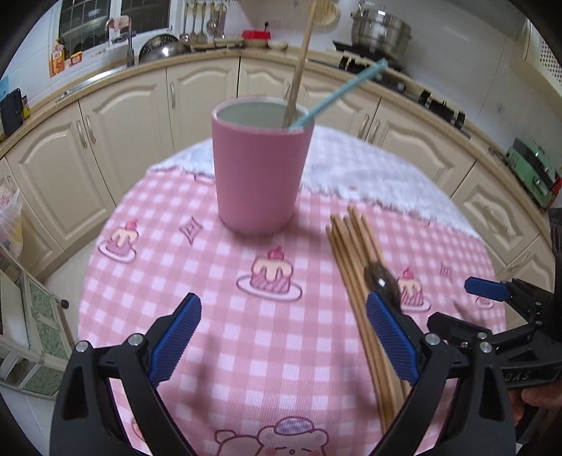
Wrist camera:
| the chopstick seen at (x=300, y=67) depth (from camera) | 5.9 inches. |
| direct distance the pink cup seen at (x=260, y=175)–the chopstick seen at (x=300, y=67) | 4.4 inches. |
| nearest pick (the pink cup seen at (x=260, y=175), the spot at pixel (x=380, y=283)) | The pink cup seen at (x=260, y=175). |
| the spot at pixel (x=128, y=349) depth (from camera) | 2.3 inches. |
